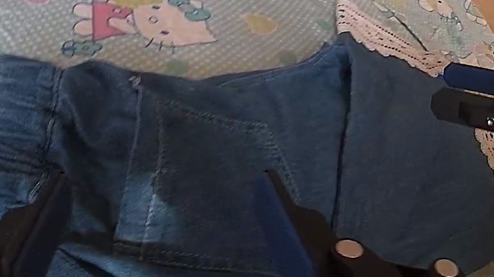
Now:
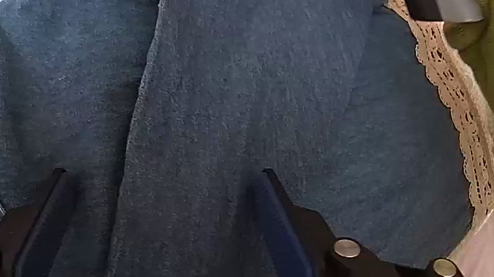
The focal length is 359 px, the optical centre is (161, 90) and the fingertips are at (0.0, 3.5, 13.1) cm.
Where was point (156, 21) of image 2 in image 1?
[346, 101]
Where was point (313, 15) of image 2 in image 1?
[418, 106]
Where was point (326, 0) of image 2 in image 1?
[425, 96]
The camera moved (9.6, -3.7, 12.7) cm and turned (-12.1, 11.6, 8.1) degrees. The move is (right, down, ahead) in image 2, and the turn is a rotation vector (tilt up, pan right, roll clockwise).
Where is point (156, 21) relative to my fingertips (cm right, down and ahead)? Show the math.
Same point in image 1: (346, 101)
Lens distortion: too large to triangulate
Depth ≈ 16.3 cm
Right of the camera = (x - centre x) * depth / focal length = (156 - 161) * 16.3 / 359 = -0.2 cm
Down from the camera = (y - centre y) * depth / focal length = (21 - 90) * 16.3 / 359 = -3.1 cm
Offset = (right, down, depth) - fingertips = (-0.2, -3.1, 16.3) - (0.0, 3.5, 13.1) = (-0.2, -6.6, 3.2) cm
Is that point where the fingertips would close? no
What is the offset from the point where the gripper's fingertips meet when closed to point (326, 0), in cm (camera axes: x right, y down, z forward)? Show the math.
Same point in image 1: (425, 96)
Lens distortion: too large to triangulate
Depth ≈ 21.1 cm
Right of the camera ≈ 10.7 cm
Down from the camera ≈ -5.9 cm
Offset = (right, down, depth) - fingertips = (10.7, -5.9, 21.1) - (0.0, 3.5, 13.1) = (10.7, -9.4, 8.0) cm
Is that point where the fingertips would close? no
